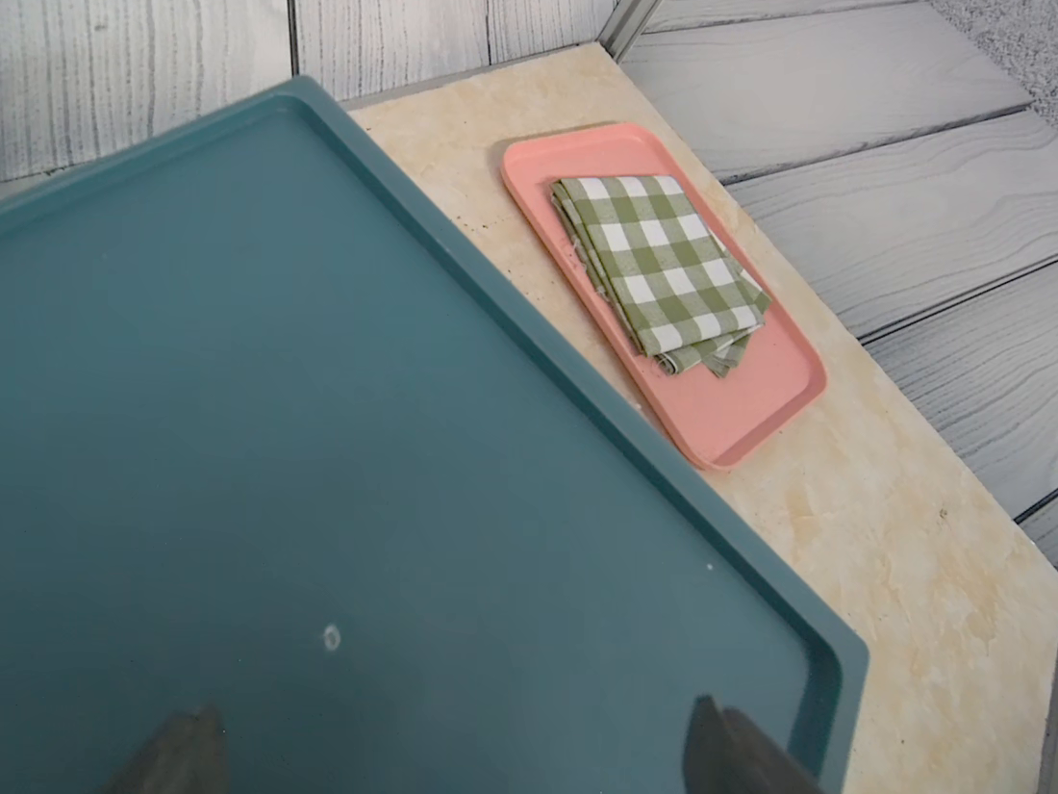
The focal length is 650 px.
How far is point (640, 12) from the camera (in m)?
0.702
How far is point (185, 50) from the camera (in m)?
0.396
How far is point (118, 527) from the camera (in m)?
0.116
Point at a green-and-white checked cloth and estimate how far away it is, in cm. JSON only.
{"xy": [675, 282], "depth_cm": 54.5}
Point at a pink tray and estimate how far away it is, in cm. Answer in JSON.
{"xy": [719, 418], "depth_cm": 51.1}
